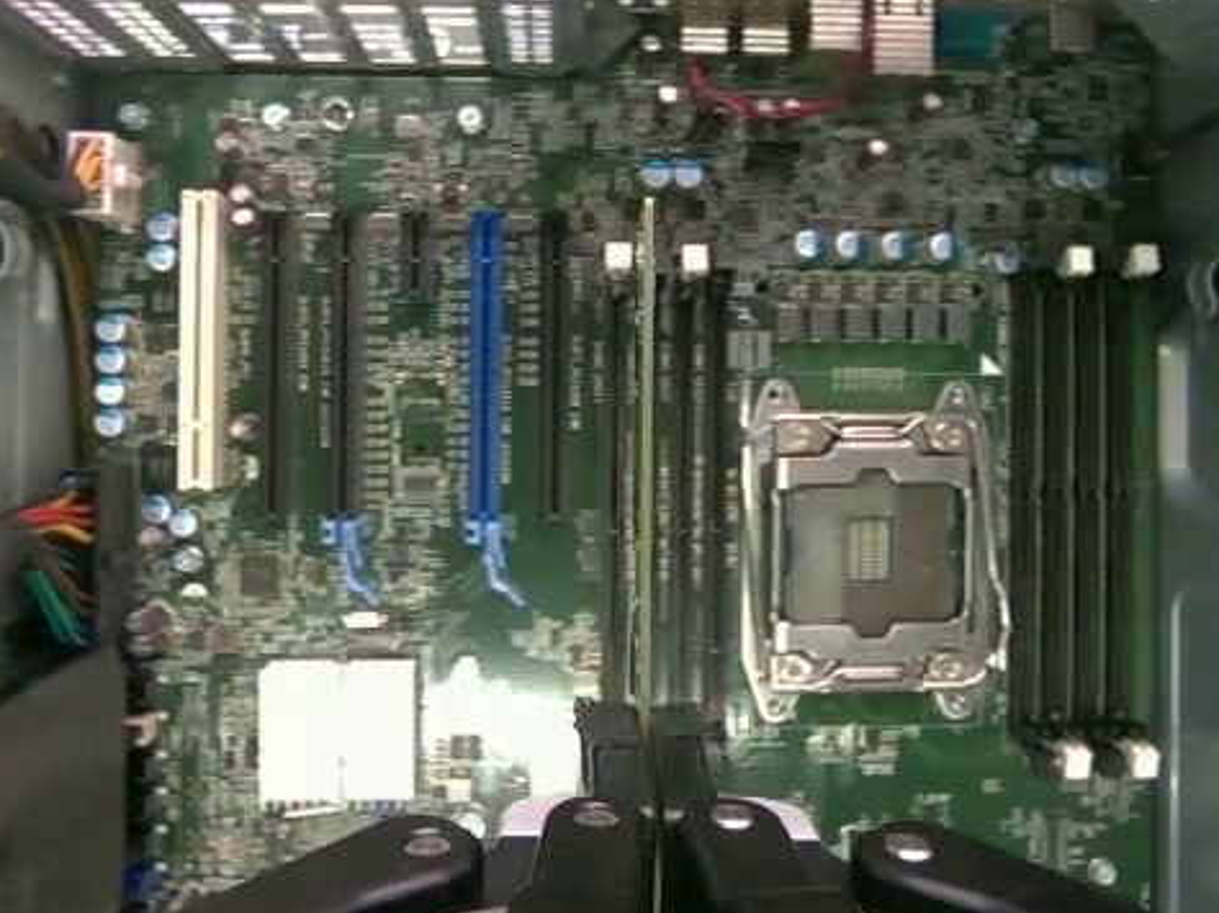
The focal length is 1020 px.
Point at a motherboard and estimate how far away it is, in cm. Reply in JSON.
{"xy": [487, 531], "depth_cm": 29.3}
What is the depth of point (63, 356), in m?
0.30
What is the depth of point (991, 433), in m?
0.31
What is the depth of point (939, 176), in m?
0.31
